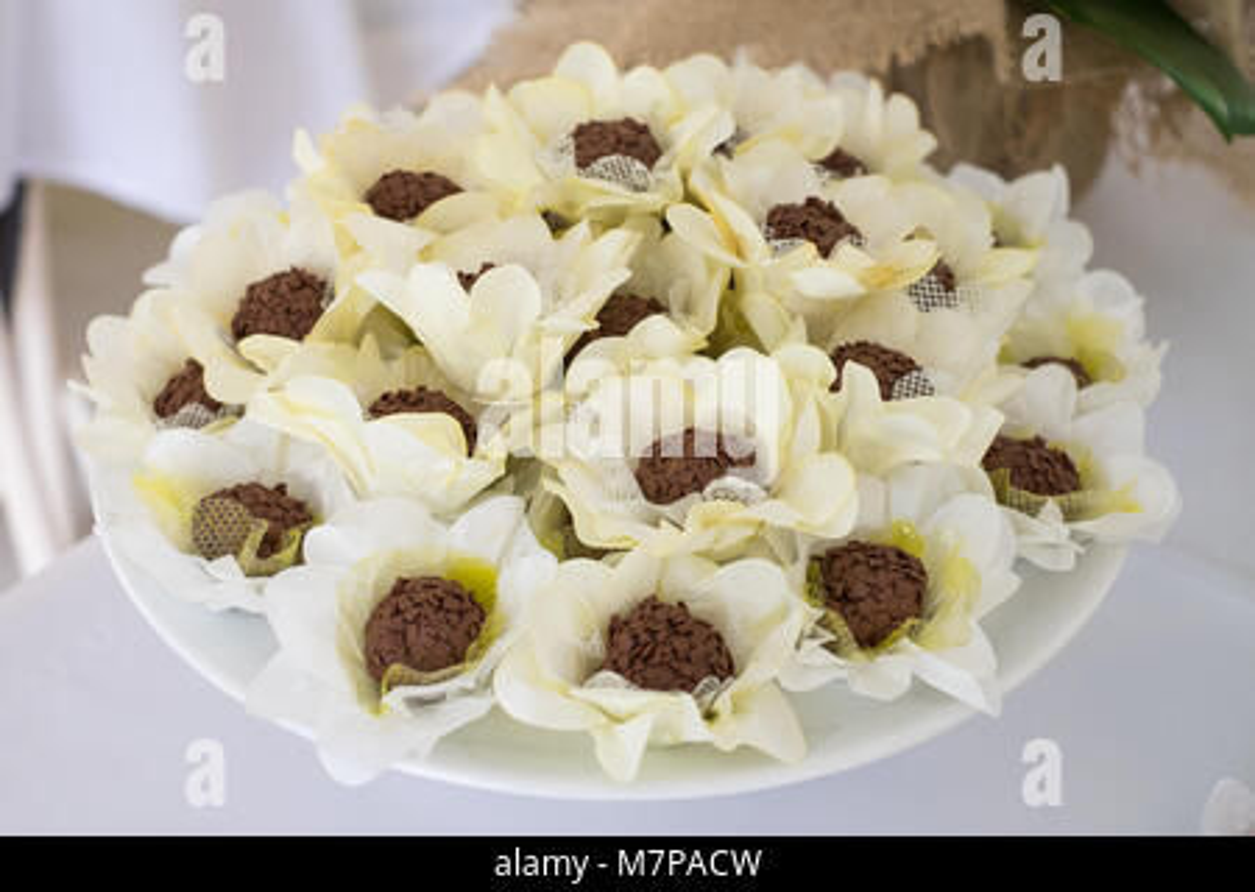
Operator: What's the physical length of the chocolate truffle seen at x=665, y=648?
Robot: Best guess, 0.035 m.
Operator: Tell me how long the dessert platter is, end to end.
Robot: I make the dessert platter about 0.306 m.
